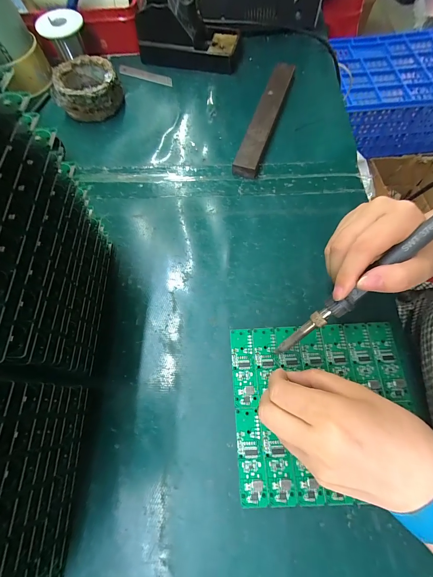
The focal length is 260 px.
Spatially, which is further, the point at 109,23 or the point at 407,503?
the point at 109,23

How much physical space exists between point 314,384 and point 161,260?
0.197 metres

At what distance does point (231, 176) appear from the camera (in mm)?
336

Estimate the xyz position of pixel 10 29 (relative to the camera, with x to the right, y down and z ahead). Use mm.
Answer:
(-263, -331, 336)

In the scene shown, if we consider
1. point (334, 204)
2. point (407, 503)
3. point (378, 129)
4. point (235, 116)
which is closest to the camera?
point (407, 503)

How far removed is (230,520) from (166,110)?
0.484m

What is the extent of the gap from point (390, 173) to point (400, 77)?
12.28 inches

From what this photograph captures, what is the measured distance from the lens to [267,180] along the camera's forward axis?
33.0 centimetres

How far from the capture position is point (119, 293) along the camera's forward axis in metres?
0.283

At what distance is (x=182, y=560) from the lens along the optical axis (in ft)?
0.652

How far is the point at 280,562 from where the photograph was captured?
197 mm

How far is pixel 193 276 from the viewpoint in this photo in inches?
11.34

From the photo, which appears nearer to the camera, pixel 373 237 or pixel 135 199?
pixel 373 237

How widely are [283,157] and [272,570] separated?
0.410 meters

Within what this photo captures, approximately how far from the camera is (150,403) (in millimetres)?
240

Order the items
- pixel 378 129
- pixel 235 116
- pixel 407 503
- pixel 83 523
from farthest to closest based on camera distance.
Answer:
pixel 378 129 > pixel 235 116 > pixel 83 523 > pixel 407 503

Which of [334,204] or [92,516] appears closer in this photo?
[92,516]

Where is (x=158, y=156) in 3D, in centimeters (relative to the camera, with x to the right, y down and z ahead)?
(-7.8, -17.7, 35.2)

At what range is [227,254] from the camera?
0.295 metres

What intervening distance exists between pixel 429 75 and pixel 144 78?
1.047 meters

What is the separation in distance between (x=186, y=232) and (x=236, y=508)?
0.865 feet

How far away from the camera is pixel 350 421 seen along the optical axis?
0.155 meters

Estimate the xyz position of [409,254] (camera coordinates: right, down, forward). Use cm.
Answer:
(13.7, -2.4, 18.7)
